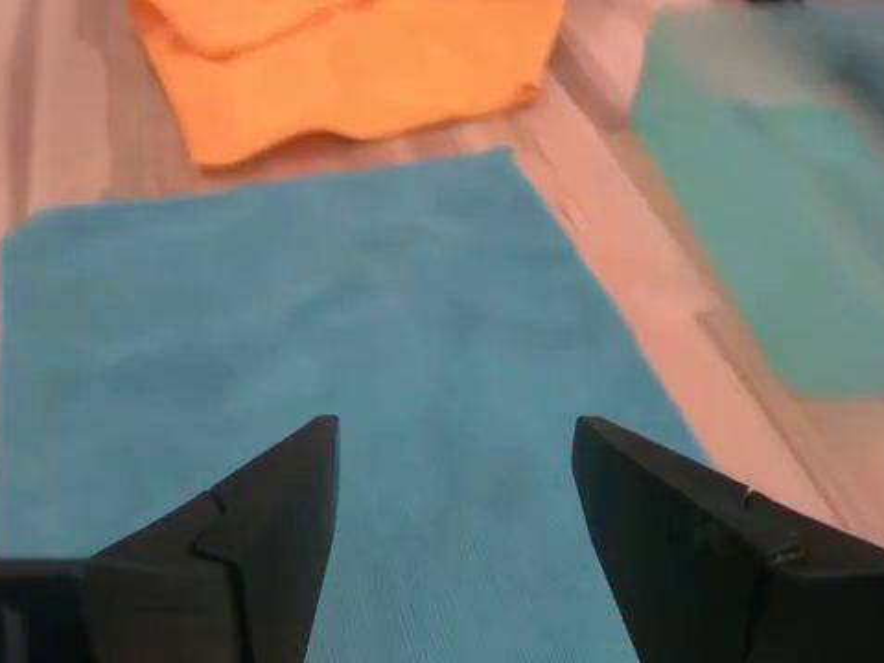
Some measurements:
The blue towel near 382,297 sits 201 mm from the gripper's fingertips.
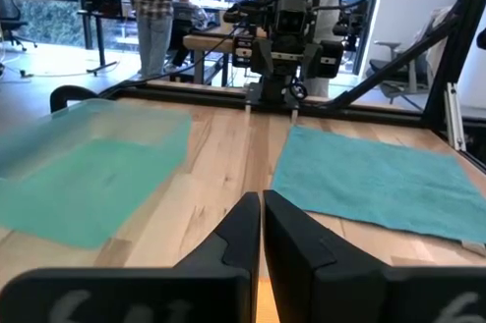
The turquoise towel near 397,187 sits 443 mm from the gripper's fingertips.
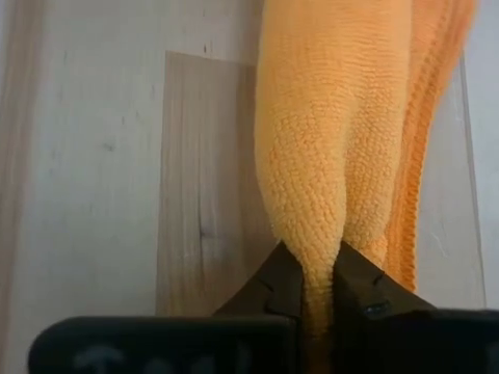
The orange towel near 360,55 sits 61 mm from the gripper's fingertips.
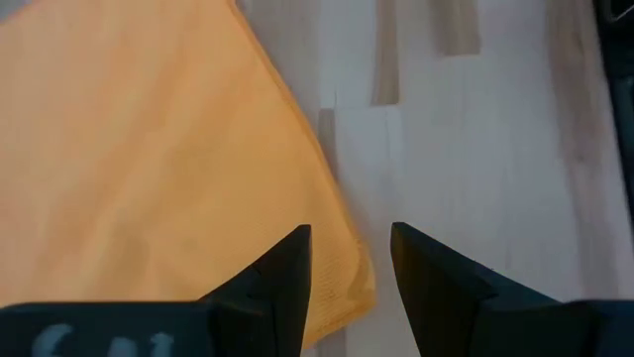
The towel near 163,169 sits 140 mm from the gripper's fingertips.
